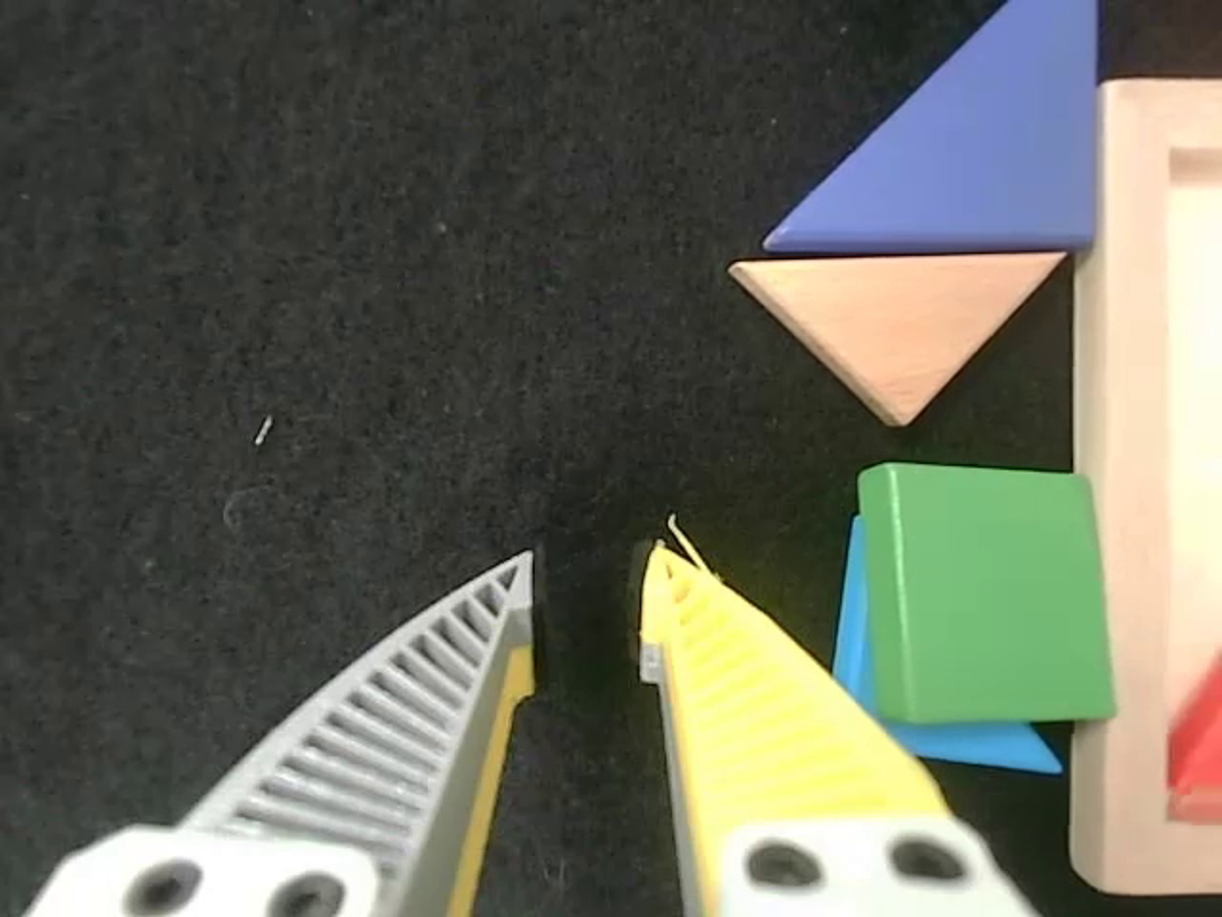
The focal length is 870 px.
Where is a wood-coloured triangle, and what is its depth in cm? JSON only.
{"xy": [898, 325], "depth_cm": 12.6}
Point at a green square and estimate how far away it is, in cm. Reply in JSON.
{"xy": [984, 595], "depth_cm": 12.3}
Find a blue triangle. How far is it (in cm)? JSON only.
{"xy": [974, 155], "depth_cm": 12.8}
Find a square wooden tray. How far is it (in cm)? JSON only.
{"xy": [1131, 480], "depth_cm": 12.8}
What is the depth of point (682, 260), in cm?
13.3
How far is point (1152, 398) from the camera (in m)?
0.127
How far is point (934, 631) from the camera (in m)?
0.121
